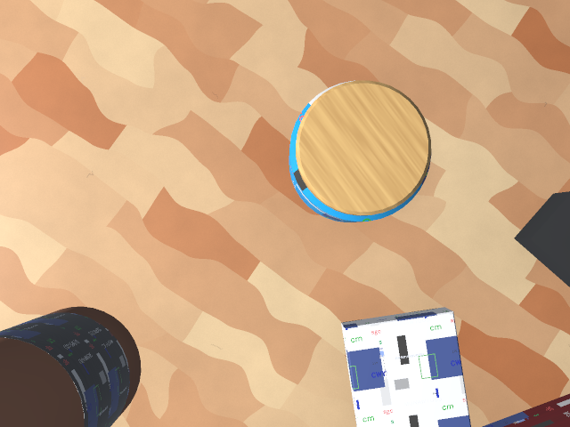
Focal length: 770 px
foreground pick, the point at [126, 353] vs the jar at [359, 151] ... the jar at [359, 151]
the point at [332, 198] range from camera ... 44.2 centimetres
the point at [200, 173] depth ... 55.1 centimetres
